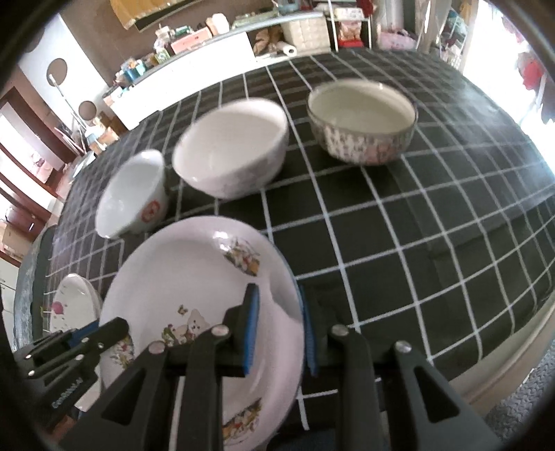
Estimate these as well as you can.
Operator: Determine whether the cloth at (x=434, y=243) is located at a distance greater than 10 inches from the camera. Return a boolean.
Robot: false
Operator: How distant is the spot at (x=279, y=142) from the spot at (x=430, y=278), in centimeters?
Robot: 16.1 centimeters
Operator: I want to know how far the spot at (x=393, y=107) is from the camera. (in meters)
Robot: 0.160 meters
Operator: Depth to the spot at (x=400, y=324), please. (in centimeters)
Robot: 12.8 centimeters
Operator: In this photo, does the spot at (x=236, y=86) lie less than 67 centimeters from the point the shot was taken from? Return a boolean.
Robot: true
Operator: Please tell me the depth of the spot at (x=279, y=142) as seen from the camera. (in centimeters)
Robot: 15.3 centimeters
